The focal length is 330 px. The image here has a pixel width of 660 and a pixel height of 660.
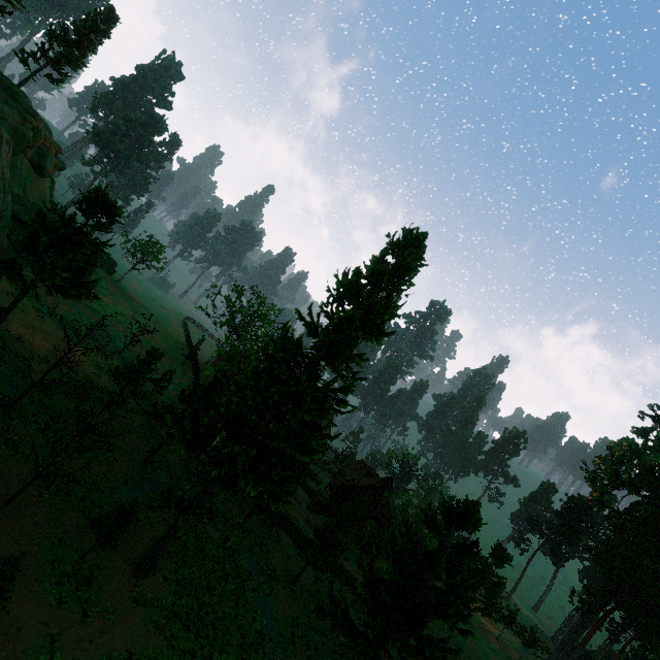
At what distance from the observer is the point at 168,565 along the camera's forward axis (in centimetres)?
1955

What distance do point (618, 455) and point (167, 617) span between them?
6063 cm

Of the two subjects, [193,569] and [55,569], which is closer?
[55,569]

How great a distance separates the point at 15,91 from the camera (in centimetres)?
3394

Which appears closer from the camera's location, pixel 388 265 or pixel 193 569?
pixel 388 265

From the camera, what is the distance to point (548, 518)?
244 ft

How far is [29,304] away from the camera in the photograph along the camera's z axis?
1105 inches

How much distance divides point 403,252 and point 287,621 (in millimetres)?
25050

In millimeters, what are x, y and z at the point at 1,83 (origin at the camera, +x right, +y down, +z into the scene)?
(-32845, -24698, 33000)

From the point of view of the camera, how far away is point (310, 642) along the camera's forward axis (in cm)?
2153

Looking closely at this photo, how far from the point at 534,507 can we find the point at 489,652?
46.6m

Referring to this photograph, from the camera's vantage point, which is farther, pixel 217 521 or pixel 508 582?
pixel 508 582

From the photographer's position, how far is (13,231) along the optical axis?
31.4 m

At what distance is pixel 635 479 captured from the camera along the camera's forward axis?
4878 centimetres

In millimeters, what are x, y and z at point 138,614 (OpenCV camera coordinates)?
(-9492, 14098, 16375)

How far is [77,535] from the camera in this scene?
17234mm

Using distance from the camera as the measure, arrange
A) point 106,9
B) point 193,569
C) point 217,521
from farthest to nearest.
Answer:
point 106,9
point 217,521
point 193,569

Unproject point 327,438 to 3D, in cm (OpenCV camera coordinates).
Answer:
(-14, 575, 1744)

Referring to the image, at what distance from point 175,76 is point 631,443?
118910 millimetres

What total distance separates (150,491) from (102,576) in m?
6.33

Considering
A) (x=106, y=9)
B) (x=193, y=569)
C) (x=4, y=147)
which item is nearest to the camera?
(x=193, y=569)

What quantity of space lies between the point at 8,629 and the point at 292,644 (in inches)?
602

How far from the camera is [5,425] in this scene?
18.2 metres
